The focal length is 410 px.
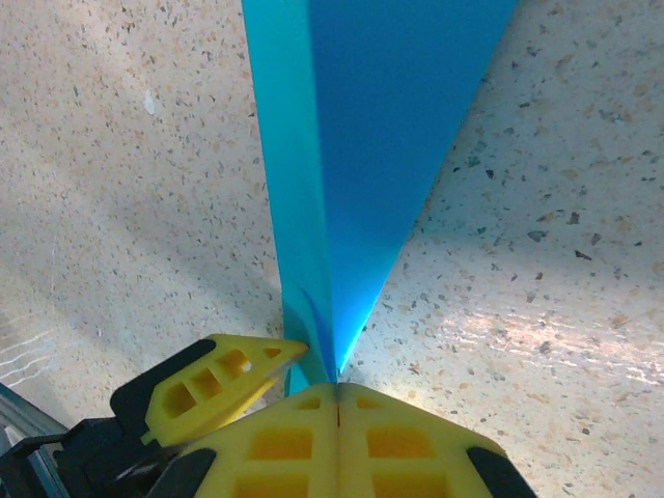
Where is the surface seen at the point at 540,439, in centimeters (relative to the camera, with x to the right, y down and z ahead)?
(6.6, 5.9, 12.8)

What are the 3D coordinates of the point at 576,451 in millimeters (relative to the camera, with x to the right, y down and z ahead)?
(74, 61, 123)

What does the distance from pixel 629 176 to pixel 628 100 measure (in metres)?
0.017

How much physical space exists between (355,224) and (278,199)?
3.6cm

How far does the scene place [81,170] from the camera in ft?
0.778

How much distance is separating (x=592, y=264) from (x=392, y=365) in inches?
3.01

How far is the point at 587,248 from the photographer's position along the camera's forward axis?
4.11 inches

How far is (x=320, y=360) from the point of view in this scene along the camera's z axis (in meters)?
0.152

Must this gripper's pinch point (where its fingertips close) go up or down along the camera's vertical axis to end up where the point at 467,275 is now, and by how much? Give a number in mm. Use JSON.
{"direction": "up", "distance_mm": 28}

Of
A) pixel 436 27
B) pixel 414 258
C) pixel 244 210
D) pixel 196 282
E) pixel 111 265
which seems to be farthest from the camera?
pixel 111 265

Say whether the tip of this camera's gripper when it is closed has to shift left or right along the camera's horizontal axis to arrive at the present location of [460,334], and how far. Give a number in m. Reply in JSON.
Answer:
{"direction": "right", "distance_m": 0.040}

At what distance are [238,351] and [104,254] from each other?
0.149 metres

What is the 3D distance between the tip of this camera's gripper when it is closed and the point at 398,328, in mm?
57

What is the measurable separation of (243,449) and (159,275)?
0.591ft

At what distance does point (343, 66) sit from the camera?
0.358ft

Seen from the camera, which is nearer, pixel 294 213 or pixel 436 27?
pixel 436 27

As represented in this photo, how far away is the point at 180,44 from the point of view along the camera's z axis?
0.162 m

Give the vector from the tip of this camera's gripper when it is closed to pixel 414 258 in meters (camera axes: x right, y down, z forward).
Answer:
(0.025, -0.033, 0.040)

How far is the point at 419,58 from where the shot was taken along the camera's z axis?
0.337 feet

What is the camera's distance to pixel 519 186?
109mm

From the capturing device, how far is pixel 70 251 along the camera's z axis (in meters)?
0.281

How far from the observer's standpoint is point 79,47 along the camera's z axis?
20.1 cm

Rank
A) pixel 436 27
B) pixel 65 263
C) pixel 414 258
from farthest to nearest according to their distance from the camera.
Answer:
pixel 65 263
pixel 414 258
pixel 436 27

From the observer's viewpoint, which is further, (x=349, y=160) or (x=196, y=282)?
(x=196, y=282)

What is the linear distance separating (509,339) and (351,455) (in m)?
0.080

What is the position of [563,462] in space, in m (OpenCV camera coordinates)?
(0.072, 0.066, 0.126)
